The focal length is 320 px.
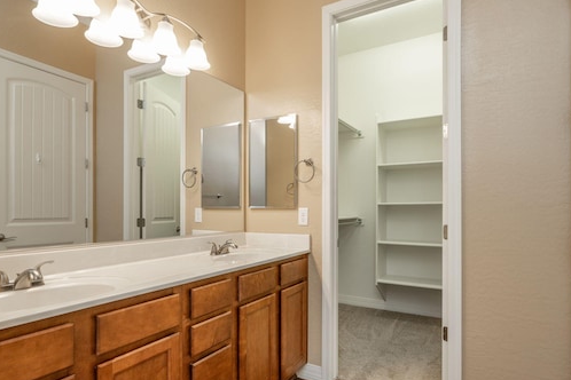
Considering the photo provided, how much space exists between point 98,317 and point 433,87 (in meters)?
3.48

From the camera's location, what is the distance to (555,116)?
1515mm

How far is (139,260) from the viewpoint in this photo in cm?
174

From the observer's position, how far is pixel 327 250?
2.13 m

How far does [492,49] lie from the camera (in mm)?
1683

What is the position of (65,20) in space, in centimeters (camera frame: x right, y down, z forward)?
(-97, -75, 151)

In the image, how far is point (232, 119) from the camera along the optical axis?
248 cm

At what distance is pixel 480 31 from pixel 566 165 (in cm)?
84

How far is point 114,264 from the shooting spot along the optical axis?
1622 millimetres

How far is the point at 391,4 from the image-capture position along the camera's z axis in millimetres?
2049

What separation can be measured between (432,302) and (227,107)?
9.26ft

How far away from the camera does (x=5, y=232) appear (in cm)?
132

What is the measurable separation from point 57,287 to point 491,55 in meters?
2.30

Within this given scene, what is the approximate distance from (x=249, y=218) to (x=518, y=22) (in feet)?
6.67

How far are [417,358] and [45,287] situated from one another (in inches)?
95.1

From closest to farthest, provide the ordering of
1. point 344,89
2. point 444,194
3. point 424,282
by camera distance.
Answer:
point 444,194, point 424,282, point 344,89

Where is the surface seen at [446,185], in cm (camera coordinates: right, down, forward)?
(93, -2, 177)

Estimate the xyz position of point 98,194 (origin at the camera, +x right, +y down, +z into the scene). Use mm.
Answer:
(-927, 25, 1627)

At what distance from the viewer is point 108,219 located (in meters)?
1.66

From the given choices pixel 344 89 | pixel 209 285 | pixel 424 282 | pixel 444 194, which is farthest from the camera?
pixel 344 89

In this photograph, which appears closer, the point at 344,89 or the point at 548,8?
the point at 548,8

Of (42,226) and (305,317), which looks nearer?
(42,226)

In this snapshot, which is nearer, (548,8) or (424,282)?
(548,8)
